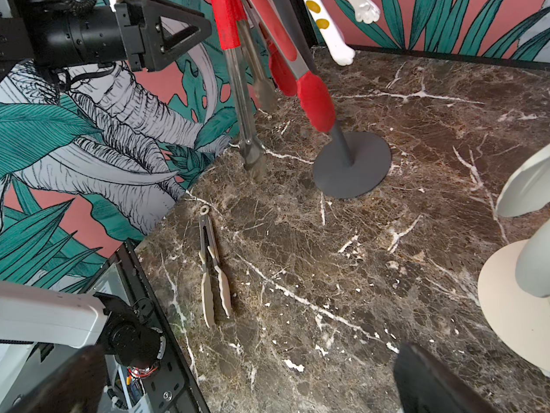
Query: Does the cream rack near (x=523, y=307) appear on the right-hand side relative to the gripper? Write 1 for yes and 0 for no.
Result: 1
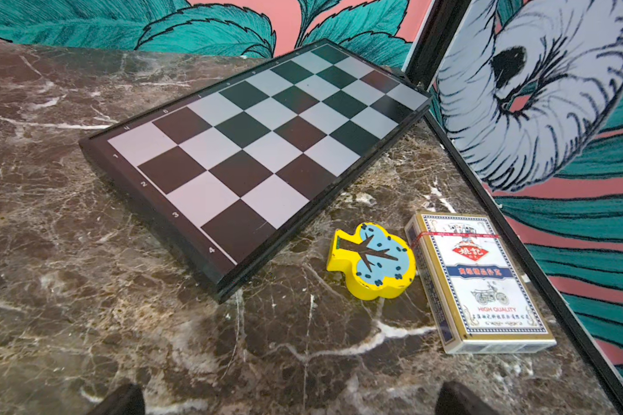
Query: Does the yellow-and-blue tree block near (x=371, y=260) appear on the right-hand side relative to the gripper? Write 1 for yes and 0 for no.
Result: 1
